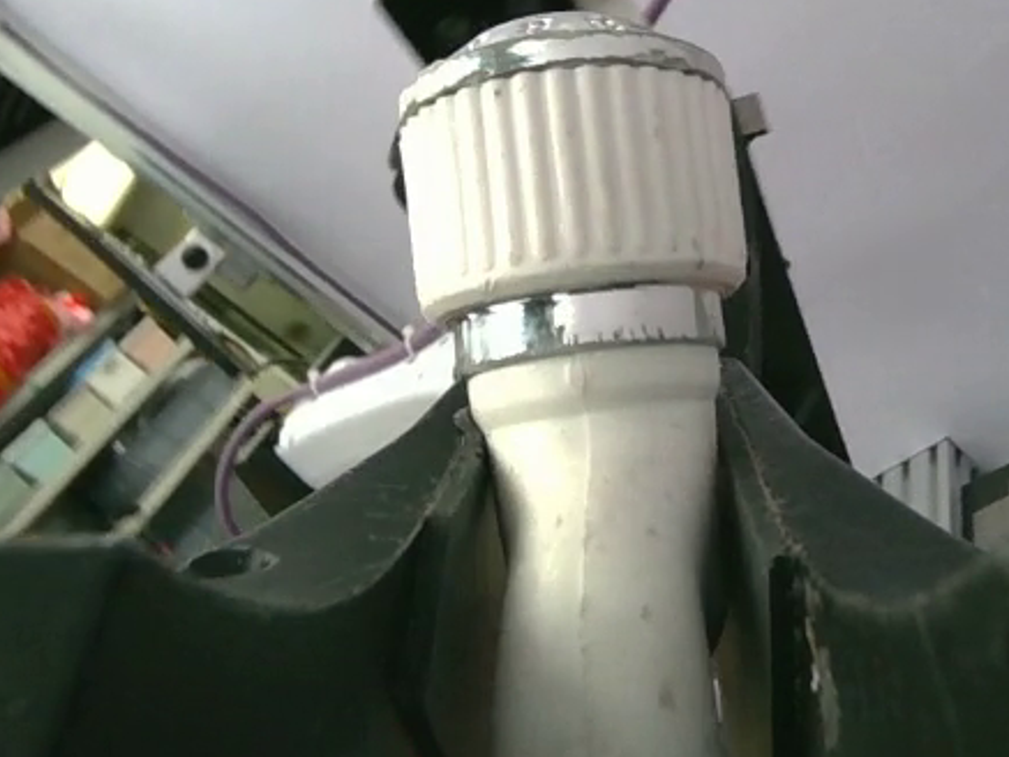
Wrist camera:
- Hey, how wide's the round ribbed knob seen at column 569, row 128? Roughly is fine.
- 4 cm
